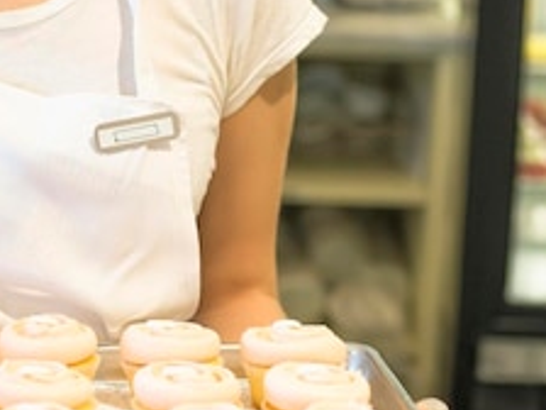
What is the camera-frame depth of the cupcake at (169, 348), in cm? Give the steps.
Edges: (118, 354), (218, 336)
True span across the line of sight ≈ 7.7 cm
Apparent span = √((218 − 118)² + (354 − 336)²) = 102 px
Focal length ≈ 2110 px
Distance = focal length × true span ÷ apparent span = 2110 × 7.7 ÷ 102 = 159.3 cm
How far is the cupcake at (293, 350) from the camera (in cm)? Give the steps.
Edges: (249, 391), (346, 346)
True span across the line of sight ≈ 8.1 cm
Apparent span = √((346 − 249)² + (391 − 346)²) = 107 px
Distance = focal length × true span ÷ apparent span = 2110 × 8.1 ÷ 107 = 159.7 cm
